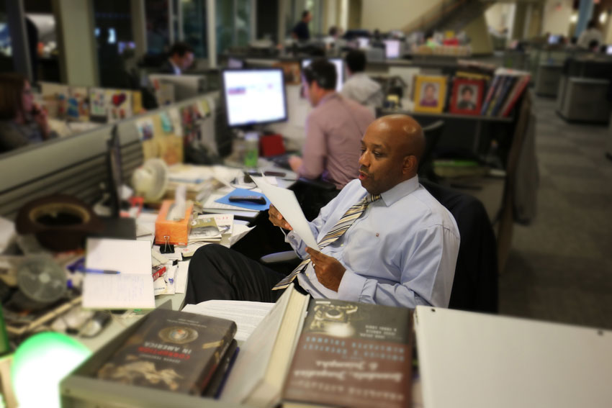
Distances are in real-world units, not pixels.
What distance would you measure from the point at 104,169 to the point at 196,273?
324mm

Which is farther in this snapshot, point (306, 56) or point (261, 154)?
point (306, 56)

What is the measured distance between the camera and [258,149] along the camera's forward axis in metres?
2.78

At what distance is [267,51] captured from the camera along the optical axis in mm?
4582

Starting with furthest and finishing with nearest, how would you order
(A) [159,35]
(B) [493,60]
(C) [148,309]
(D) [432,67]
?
(B) [493,60], (A) [159,35], (D) [432,67], (C) [148,309]

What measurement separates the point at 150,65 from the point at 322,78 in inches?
115

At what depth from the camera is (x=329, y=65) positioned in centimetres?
260

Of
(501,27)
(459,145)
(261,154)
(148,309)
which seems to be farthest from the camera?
(501,27)

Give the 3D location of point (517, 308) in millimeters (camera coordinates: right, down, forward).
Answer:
(1169, 578, 2658)

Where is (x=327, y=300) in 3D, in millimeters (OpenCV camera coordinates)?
(38, 172, 858)

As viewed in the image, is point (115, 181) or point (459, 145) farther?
point (459, 145)

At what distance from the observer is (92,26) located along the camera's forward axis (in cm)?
523

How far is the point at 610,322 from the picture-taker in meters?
2.51

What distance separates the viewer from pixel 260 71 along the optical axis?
2854 millimetres

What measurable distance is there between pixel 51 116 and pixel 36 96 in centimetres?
14

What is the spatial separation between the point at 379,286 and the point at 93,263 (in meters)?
0.56

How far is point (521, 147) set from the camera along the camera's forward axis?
2877 mm

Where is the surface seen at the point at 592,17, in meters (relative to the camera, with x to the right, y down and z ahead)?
(9.86, -6.41, 16.50)

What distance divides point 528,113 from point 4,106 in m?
2.62

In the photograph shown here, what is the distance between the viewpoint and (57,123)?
2.81 metres

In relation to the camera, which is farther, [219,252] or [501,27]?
[501,27]

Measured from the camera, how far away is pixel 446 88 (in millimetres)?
3178

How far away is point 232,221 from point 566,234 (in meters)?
3.47
